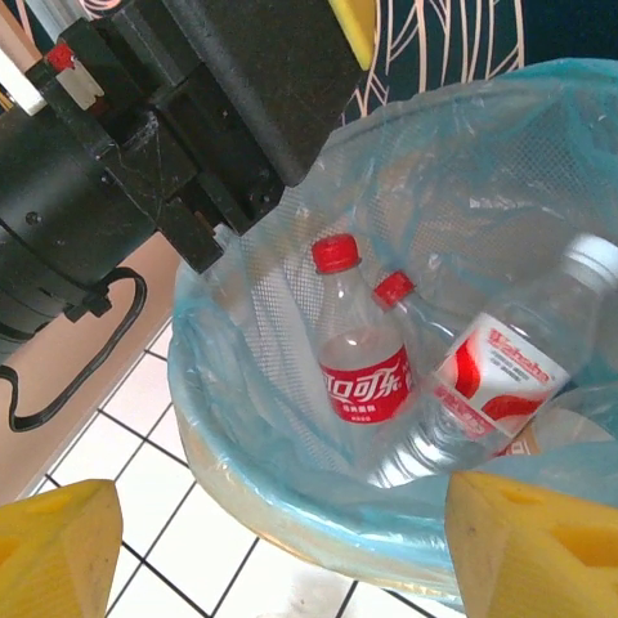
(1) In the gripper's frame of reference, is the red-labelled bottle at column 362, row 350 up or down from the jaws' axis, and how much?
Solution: 0.11 m down.
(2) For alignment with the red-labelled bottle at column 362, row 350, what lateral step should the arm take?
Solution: 0.06 m to the right.
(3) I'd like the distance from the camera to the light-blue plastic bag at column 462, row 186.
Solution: 0.33 m.
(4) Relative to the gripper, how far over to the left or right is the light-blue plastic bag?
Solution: 0.12 m to the right.
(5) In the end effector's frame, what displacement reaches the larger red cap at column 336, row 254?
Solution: 0.04 m to the right; 0.04 m down; 0.25 m forward.
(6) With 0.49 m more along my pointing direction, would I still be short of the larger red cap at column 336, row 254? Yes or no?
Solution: No.
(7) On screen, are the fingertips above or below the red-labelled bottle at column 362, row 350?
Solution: Below.
